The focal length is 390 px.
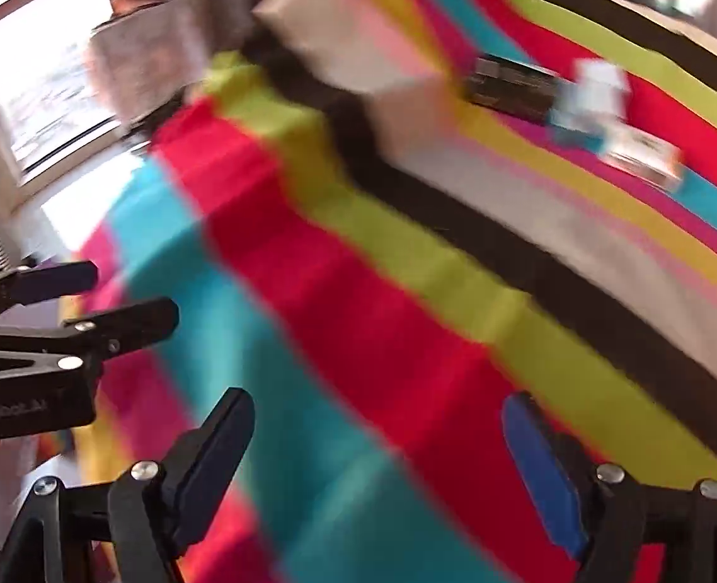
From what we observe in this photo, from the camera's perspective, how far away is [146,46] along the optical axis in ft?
3.93

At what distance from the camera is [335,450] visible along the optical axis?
5.69 inches

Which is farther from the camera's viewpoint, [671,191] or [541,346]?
[671,191]

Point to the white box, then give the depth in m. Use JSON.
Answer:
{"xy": [595, 91], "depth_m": 0.285}

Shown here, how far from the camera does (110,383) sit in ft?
0.55

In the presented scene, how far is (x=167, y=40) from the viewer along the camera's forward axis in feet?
4.15

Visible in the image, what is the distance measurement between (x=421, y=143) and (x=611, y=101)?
203 millimetres

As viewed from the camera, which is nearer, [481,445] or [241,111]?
[481,445]

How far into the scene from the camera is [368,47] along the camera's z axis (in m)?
0.27

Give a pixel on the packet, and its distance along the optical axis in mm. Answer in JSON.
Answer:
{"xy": [648, 157], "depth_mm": 252}

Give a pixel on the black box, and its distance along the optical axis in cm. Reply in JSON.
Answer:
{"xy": [510, 82], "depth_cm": 29.1}

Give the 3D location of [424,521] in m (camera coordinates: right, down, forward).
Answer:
(0.023, 0.084, 0.122)

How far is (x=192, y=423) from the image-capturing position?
0.502ft

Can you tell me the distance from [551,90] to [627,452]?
0.30m

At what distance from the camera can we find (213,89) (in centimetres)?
25.7

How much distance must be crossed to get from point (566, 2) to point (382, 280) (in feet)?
1.41

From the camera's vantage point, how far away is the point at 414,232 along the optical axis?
0.23 meters

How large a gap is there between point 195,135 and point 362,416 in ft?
0.76

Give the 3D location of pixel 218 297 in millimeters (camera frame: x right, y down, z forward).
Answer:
(-77, 3, 203)

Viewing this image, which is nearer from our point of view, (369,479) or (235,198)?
(369,479)
